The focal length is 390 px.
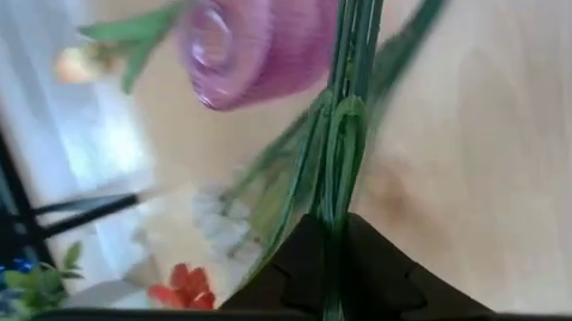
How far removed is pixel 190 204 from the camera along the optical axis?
32.2 cm

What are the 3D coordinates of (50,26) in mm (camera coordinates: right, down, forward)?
(-226, -128, 367)

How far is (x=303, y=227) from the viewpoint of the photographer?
0.094 meters

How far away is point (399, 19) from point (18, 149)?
0.494m

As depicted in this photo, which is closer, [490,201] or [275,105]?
[490,201]

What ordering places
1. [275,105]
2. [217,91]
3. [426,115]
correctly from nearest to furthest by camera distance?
1. [217,91]
2. [426,115]
3. [275,105]

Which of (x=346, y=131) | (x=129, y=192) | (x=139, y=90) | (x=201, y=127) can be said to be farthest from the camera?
(x=129, y=192)

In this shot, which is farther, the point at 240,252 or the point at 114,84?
the point at 114,84

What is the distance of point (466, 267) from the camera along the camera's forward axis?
0.206 metres

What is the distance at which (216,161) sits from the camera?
0.955ft

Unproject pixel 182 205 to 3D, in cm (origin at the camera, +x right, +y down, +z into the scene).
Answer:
(-8.9, 3.9, 32.9)

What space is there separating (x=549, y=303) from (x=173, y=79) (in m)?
0.273

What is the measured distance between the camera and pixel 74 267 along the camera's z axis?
15.00 inches

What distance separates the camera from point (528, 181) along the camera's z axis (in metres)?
0.180

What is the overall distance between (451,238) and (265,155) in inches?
4.95

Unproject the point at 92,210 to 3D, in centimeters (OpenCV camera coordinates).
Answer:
(-21.1, 5.5, 41.7)

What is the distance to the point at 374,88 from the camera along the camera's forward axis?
20.8 centimetres

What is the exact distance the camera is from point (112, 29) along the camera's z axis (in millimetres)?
300

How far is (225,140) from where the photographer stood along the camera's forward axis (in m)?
0.281

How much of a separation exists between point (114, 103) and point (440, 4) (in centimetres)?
28.0

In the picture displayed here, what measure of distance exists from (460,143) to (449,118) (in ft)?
0.044
